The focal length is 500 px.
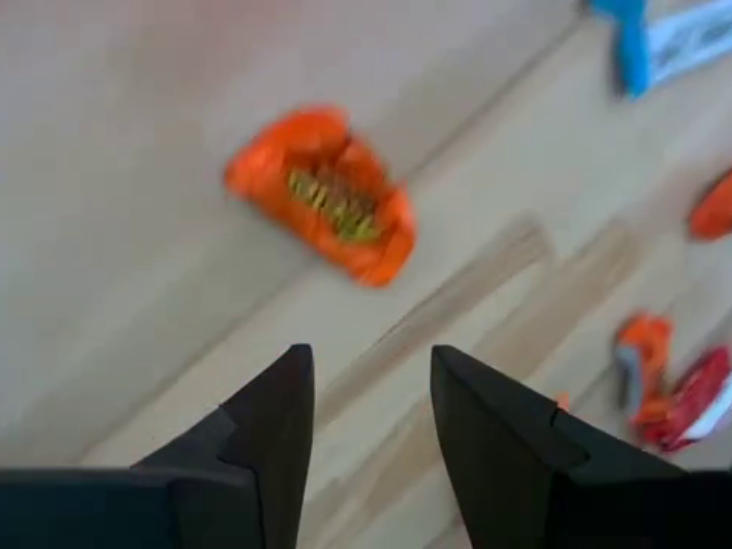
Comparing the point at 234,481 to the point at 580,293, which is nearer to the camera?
the point at 234,481

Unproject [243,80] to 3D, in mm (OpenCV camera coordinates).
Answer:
(-47, -73, 184)

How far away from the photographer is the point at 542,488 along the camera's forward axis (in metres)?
0.062

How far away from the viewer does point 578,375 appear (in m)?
0.308

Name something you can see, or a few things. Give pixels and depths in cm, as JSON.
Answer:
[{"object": "crinkled orange candy", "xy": [324, 194], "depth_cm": 19.3}]

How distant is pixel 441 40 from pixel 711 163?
0.661 feet

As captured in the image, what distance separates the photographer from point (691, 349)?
0.351 m

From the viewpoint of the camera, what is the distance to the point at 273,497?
65mm

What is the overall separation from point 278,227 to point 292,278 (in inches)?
0.91

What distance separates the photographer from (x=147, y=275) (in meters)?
0.186

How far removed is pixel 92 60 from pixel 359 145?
0.099 metres

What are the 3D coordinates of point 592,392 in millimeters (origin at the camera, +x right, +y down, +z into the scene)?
(141, 74, 318)

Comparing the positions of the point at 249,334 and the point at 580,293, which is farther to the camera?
the point at 580,293

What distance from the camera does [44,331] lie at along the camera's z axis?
175 mm

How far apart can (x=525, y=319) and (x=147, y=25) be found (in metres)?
0.226

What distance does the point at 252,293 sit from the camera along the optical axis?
0.206m

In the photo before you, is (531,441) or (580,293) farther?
(580,293)

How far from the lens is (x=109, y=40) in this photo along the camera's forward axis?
0.161m
